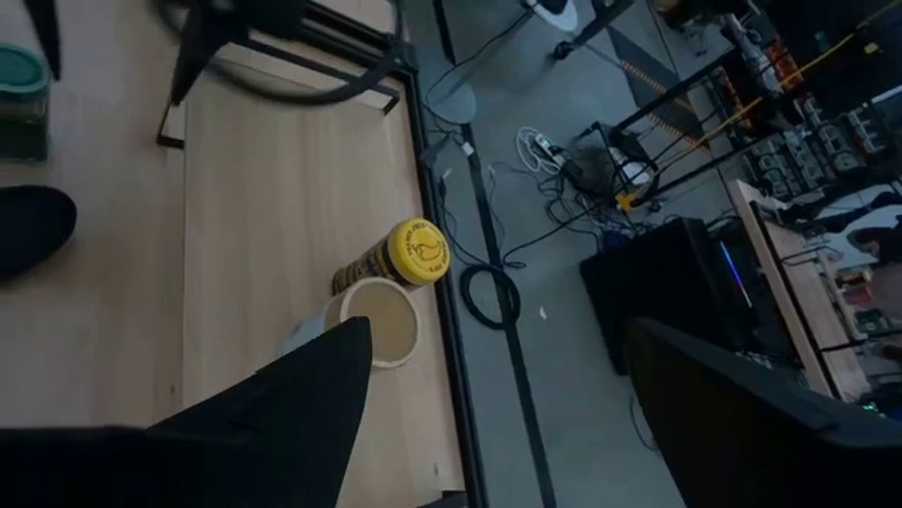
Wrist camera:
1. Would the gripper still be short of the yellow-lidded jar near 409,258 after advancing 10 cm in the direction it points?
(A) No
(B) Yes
B
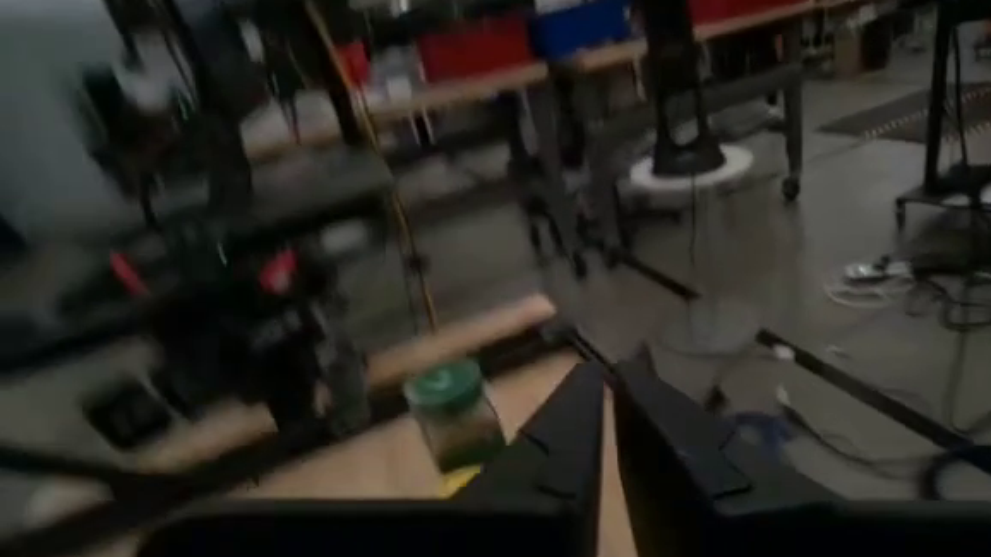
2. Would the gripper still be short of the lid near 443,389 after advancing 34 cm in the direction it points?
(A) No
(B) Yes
A
